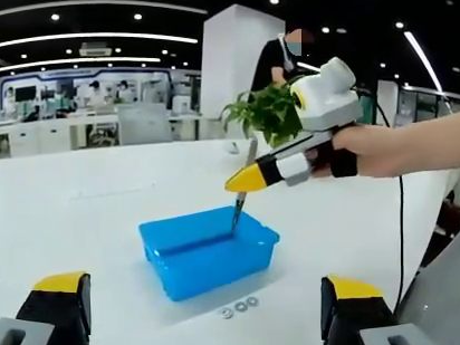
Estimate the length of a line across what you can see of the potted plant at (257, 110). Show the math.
Real size ≈ 17.8 cm
Opposite edges: (252, 92), (267, 142)
Size in pixels = √((267 - 252)² + (142 - 92)²) = 52 px
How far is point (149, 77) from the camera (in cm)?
484.9
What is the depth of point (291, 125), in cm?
72.0
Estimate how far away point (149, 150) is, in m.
1.038
